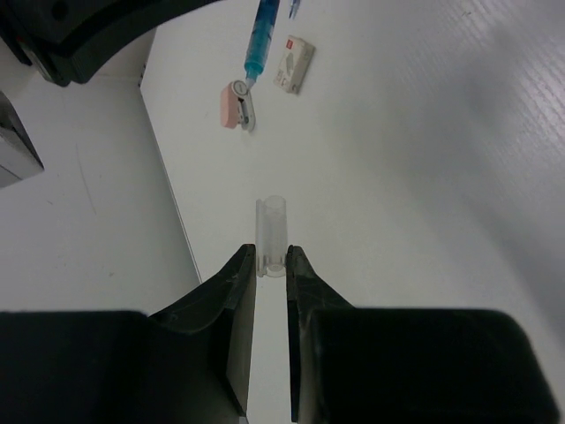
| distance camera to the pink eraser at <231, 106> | 0.449 metres |
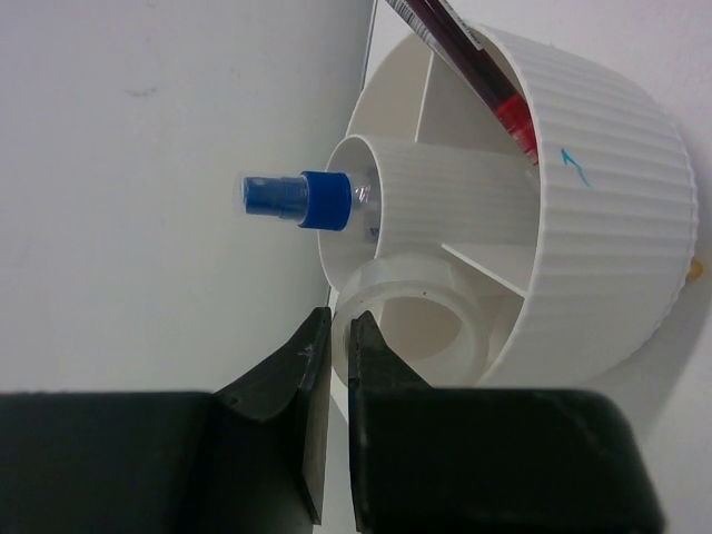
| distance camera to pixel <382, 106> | 0.204 metres |
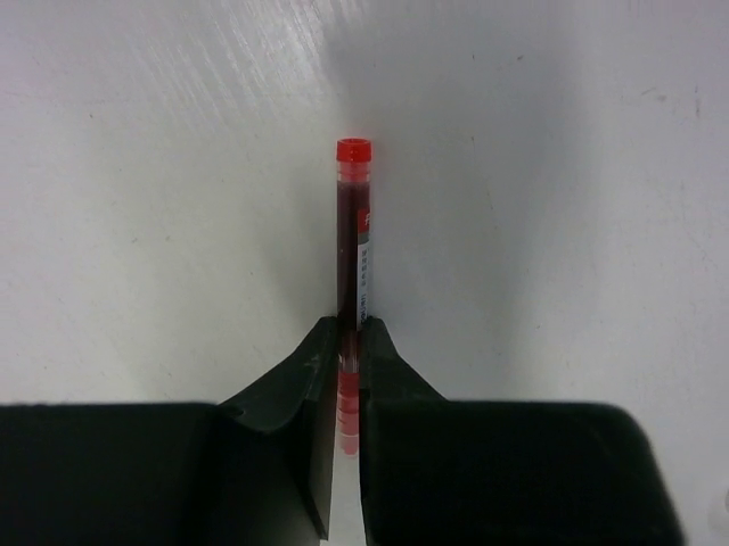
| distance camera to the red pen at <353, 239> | 0.130 metres |
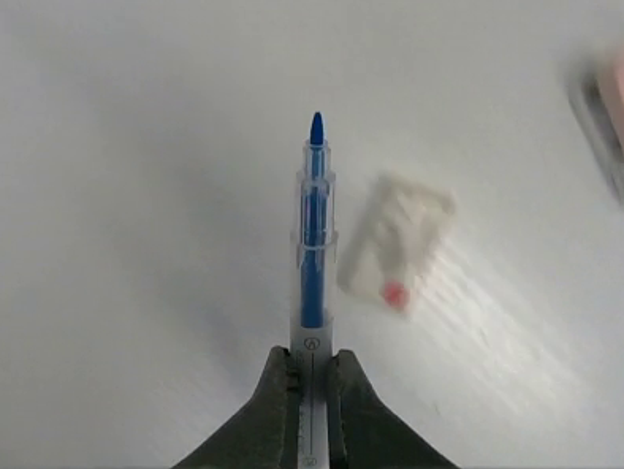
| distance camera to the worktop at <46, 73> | 0.286 metres |
